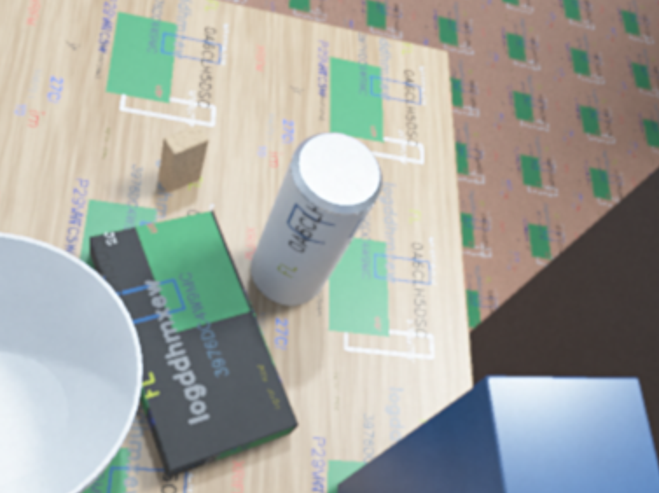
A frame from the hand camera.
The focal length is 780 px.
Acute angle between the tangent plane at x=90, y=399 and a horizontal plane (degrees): 49
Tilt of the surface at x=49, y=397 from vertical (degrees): 90
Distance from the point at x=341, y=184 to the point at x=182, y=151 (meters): 0.134
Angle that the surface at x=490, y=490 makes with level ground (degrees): 90
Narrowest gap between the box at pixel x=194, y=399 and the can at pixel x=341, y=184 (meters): 0.013
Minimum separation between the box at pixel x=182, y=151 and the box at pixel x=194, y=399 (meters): 0.031
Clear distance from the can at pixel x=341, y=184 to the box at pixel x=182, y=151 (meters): 0.065
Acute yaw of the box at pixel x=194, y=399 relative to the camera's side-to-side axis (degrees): 67
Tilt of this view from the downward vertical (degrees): 32
